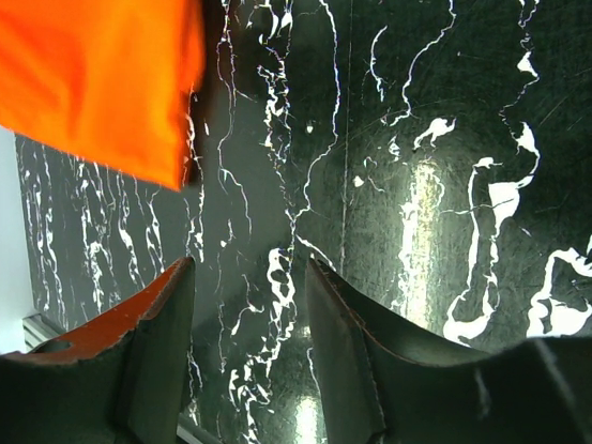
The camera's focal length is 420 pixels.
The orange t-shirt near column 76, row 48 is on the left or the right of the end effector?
left
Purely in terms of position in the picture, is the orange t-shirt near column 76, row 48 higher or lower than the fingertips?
The orange t-shirt near column 76, row 48 is higher in the picture.
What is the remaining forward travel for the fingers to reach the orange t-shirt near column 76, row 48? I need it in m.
0.233 m or so.
